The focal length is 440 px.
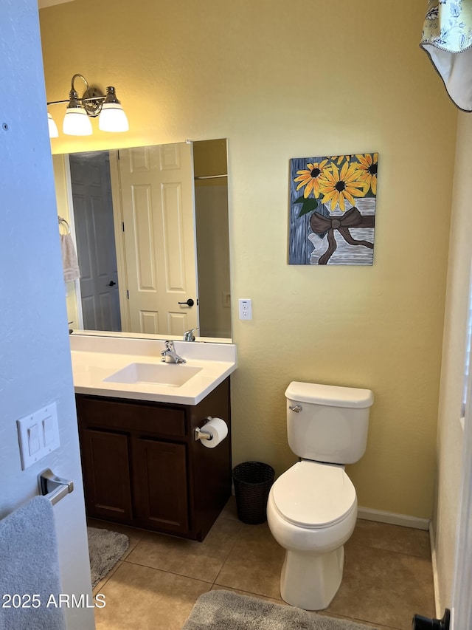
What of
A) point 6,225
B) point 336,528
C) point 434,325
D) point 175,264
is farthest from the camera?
point 175,264

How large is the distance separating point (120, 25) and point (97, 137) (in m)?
0.59

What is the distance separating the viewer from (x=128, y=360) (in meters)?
2.61

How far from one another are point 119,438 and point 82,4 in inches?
92.5

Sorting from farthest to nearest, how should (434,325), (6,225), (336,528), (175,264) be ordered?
1. (175,264)
2. (434,325)
3. (336,528)
4. (6,225)

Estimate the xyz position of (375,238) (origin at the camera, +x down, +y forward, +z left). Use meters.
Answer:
(-0.38, 2.19, -0.70)

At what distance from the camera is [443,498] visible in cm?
181

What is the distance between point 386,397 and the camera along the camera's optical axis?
231cm

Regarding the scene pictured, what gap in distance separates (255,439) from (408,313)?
1.12 meters

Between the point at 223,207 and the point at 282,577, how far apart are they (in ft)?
6.03

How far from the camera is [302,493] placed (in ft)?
6.31

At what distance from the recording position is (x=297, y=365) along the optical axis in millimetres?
2441

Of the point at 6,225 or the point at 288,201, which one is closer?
the point at 6,225

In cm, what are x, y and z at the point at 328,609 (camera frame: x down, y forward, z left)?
(126, 188, -40)

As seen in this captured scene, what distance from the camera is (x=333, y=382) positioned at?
7.84ft

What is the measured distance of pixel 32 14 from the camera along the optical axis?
36.5 inches

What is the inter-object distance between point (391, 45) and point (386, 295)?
115 cm

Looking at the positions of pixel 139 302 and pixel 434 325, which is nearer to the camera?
pixel 434 325

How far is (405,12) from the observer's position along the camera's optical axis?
1970mm

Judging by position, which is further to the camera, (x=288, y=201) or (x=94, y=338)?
(x=94, y=338)

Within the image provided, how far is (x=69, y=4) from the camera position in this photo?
8.03 feet

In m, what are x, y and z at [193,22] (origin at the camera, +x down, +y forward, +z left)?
(-1.51, 2.27, 0.22)

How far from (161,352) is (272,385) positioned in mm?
678
